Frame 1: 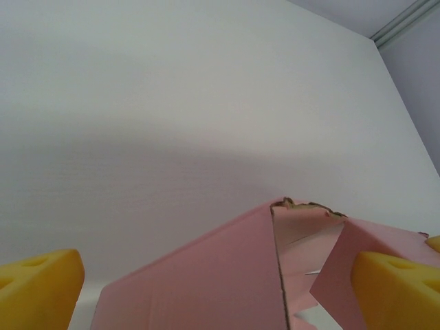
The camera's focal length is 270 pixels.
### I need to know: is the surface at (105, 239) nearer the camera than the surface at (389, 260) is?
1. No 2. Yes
1. No

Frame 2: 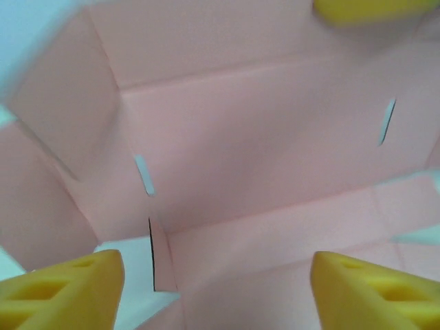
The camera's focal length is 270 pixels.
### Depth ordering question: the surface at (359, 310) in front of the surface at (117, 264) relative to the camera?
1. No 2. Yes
2. Yes

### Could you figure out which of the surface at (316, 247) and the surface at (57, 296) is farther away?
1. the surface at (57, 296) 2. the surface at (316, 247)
2. the surface at (316, 247)

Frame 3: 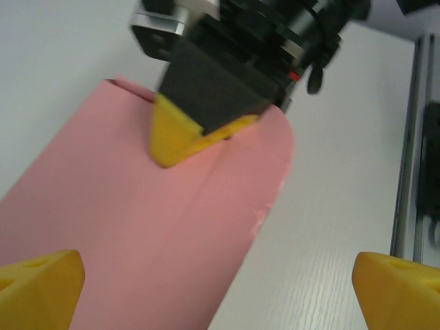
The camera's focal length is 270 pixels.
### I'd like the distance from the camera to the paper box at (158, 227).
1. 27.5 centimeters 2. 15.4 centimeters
2. 15.4 centimeters

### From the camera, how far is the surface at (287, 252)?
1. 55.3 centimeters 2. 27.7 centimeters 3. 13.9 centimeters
2. 27.7 centimeters

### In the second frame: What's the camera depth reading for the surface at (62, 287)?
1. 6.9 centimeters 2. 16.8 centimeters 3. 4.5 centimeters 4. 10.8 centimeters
1. 6.9 centimeters

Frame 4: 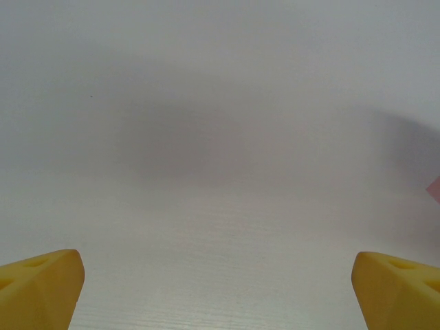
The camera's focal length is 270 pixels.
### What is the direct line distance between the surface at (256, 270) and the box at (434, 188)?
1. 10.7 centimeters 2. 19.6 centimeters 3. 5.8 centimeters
2. 19.6 centimeters

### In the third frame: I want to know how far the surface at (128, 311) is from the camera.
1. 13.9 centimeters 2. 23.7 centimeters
1. 13.9 centimeters

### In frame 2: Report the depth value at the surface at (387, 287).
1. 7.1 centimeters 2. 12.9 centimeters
1. 7.1 centimeters

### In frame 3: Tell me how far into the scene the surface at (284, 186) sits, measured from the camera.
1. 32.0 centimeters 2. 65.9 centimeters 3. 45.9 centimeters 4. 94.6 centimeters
1. 32.0 centimeters

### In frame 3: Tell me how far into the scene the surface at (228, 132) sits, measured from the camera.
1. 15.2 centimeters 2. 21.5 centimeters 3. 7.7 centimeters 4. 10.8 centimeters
1. 15.2 centimeters

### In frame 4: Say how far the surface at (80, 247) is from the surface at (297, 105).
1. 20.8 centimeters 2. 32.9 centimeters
1. 20.8 centimeters

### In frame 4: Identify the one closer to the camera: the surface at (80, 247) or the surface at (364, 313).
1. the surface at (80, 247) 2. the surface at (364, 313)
2. the surface at (364, 313)

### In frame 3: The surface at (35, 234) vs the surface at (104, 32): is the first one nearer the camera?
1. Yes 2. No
1. Yes

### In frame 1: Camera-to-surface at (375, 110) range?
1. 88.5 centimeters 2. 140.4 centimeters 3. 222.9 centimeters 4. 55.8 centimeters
4. 55.8 centimeters

